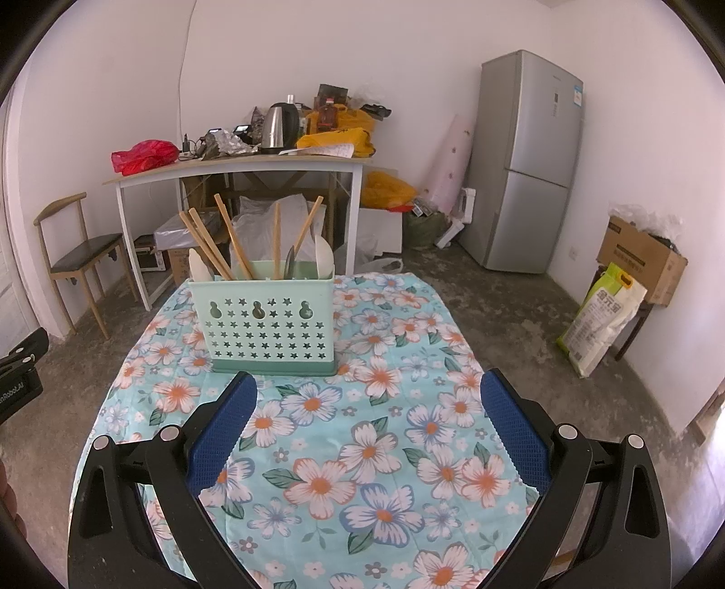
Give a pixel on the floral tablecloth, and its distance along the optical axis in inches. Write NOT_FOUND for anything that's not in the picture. (363,431), 11.5 inches
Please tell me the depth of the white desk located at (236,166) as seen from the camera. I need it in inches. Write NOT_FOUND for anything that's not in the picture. ~32.3 inches
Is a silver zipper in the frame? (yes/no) No
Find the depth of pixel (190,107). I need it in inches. ~62.1 inches
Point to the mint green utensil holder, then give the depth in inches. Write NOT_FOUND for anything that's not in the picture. (265,322), 12.5 inches
